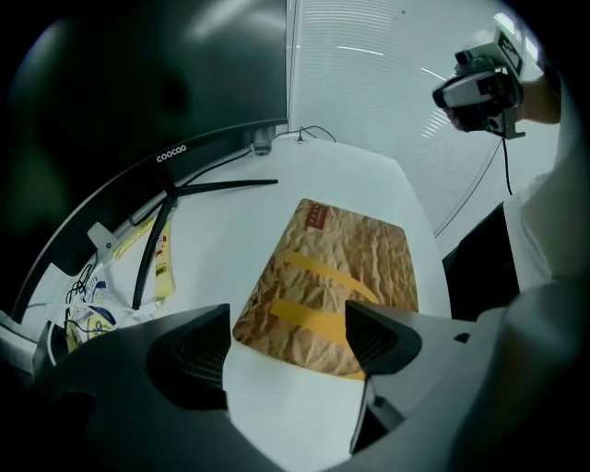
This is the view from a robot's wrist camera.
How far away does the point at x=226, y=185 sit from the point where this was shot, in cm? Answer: 24.8
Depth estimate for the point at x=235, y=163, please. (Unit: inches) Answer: 14.2
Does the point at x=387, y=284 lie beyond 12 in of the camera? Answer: No.
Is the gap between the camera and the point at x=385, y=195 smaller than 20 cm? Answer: No.
